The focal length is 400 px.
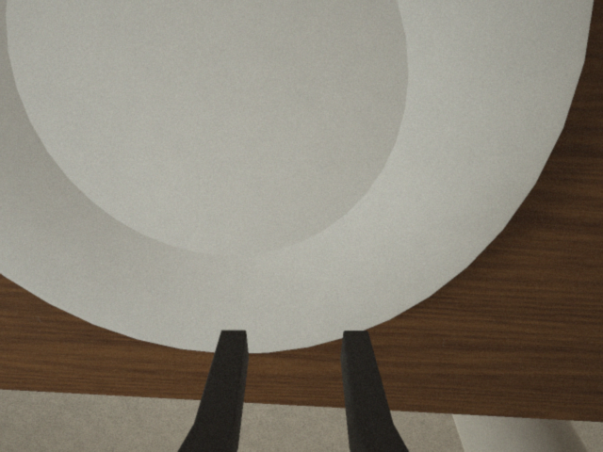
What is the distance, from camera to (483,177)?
15.2cm

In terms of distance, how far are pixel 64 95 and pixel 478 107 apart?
149mm

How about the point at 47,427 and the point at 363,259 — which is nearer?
the point at 363,259

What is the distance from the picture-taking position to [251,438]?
5.652ft

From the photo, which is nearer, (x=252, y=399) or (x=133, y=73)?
(x=133, y=73)

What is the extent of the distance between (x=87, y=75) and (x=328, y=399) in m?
0.214

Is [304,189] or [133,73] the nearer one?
[133,73]

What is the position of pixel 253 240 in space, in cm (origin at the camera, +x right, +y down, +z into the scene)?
(-2.1, 0.7, 18.0)

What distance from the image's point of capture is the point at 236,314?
7.58 inches

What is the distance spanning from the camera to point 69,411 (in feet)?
5.363

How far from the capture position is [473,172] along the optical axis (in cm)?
15.2

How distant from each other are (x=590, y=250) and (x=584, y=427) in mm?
1967

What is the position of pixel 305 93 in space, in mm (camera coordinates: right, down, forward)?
(2, -48, 145)

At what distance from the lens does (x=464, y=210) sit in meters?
0.159

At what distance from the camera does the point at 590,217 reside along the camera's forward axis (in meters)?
0.176

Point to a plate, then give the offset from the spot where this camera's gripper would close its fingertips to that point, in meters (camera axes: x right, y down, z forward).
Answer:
[269, 154], offset (-0.011, -0.060, 0.051)

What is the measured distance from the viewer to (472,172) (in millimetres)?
152
